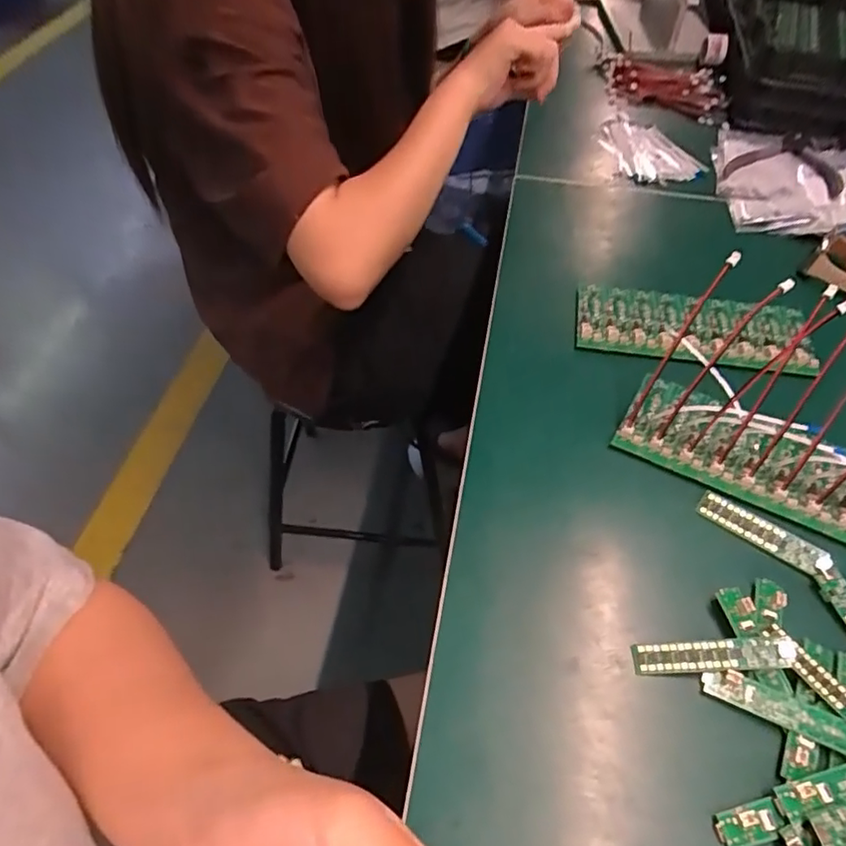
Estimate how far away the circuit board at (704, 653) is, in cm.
33.2
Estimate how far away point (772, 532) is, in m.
0.37
